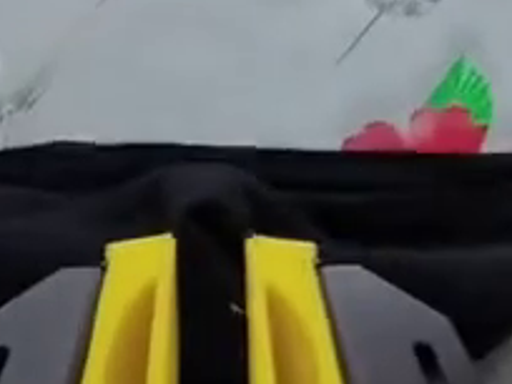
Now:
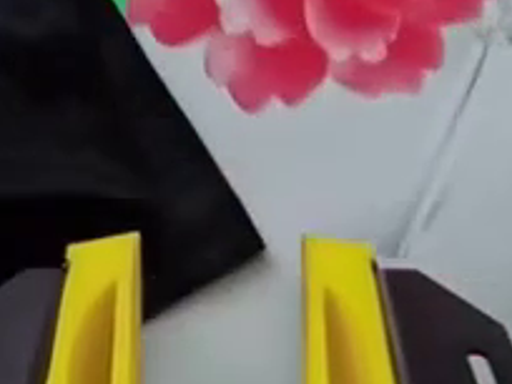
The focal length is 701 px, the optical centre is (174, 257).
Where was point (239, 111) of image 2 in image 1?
out of view
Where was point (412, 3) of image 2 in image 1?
out of view
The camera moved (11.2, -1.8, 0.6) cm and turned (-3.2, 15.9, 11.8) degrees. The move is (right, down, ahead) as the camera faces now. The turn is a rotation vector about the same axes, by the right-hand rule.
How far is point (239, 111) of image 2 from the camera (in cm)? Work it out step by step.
Same point in image 1: out of view, so can't triangulate
Estimated depth: about 25.0 cm
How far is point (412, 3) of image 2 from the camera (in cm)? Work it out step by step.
Same point in image 1: out of view, so can't triangulate
Estimated depth: about 24.8 cm
